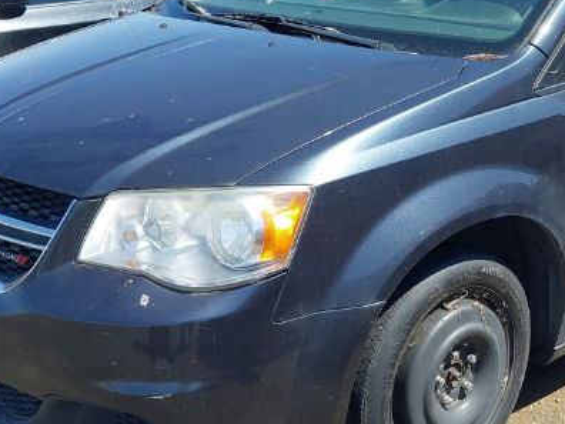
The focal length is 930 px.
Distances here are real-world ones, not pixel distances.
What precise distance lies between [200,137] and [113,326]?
517mm

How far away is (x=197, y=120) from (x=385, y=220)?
22.4 inches

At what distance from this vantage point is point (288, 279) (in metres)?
2.25

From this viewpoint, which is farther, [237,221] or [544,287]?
[544,287]

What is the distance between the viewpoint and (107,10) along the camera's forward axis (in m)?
6.33

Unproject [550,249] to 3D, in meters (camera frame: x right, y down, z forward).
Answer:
(0.82, 0.12, 2.82)

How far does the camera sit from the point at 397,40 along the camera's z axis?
293cm

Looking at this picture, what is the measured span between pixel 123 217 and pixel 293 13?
4.34ft

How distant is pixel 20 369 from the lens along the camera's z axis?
95.4 inches

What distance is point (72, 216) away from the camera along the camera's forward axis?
234 cm

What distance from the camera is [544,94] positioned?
2.71 metres

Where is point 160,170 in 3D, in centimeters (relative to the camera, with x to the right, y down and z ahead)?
(-30, -10, 232)

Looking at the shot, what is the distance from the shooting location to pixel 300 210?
2263 millimetres

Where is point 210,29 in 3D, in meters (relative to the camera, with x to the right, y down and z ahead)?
(-0.25, -0.64, 3.29)

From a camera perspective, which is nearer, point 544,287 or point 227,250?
point 227,250

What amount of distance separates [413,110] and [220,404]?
0.90m

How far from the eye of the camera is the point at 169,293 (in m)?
2.24

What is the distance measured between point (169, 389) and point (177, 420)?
86 millimetres

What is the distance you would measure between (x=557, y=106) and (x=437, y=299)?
2.31 ft

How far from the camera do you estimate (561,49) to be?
2.76 meters
